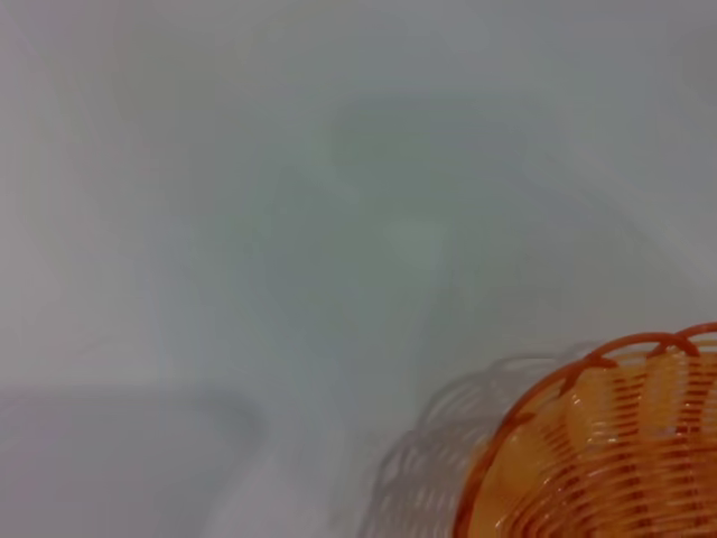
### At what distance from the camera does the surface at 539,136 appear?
Approximately 311 mm

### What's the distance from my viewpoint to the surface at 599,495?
Approximately 224 mm

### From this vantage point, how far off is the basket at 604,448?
Approximately 228 mm

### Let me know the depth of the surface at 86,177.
Approximately 255 mm

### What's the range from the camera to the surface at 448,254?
Approximately 273 mm

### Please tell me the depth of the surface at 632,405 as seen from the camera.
Approximately 228 mm

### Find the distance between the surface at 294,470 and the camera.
Approximately 225 mm

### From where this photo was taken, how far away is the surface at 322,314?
Approximately 251 mm

